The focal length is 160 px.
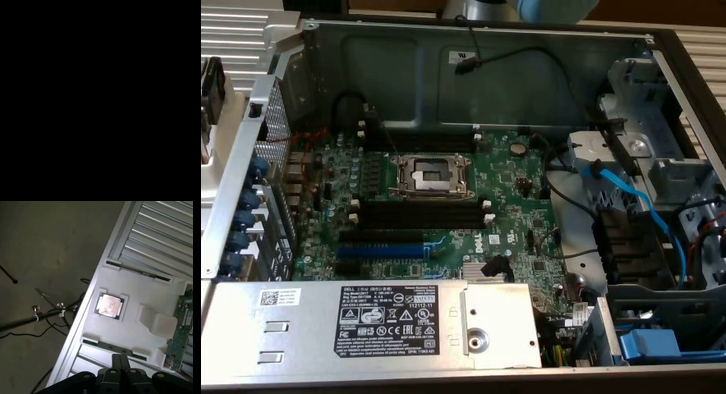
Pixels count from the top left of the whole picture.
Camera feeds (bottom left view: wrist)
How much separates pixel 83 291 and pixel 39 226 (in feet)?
2.05

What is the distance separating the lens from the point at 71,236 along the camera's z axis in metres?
1.25

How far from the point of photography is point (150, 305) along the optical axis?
331 millimetres

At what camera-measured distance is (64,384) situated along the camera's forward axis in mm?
90

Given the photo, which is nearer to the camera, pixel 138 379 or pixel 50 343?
pixel 138 379

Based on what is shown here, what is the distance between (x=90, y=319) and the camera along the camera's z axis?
346 mm

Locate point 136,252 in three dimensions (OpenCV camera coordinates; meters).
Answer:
(0.088, -0.099, 0.348)

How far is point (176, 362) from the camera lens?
0.856 ft

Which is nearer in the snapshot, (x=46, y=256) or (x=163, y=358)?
(x=163, y=358)

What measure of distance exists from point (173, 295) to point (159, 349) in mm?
118

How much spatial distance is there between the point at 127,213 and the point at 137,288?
0.559 feet

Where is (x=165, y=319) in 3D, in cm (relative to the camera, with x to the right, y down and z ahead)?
(8.6, 2.7, 19.1)

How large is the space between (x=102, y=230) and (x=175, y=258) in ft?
3.22

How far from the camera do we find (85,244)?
1.23 meters

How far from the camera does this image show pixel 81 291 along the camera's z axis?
1.21 m

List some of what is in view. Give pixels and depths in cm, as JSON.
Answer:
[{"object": "square silver processor chip", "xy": [109, 305], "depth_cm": 32.8}, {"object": "ram", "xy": [182, 329], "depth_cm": 27.2}, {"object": "white holder tray", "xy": [148, 293], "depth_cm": 33.3}, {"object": "tripod", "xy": [36, 315], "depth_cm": 54.3}]

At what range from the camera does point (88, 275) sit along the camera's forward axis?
1211mm

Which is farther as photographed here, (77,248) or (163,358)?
(77,248)
